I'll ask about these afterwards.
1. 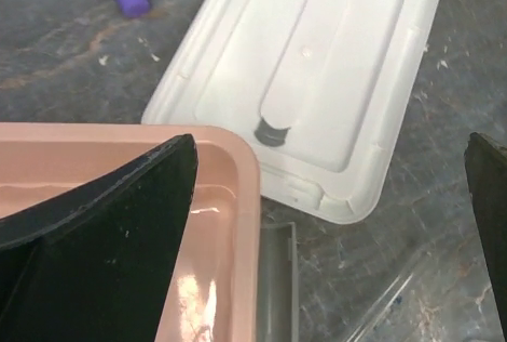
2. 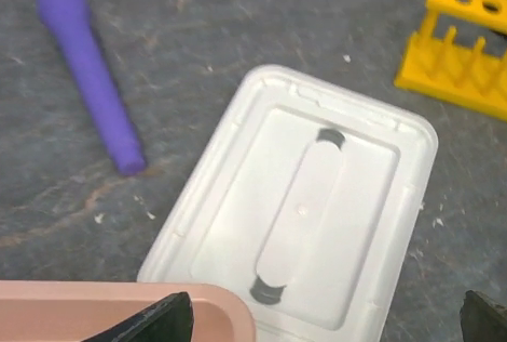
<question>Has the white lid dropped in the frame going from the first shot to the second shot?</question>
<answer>Yes</answer>
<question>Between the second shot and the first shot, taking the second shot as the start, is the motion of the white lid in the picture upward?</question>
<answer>Yes</answer>
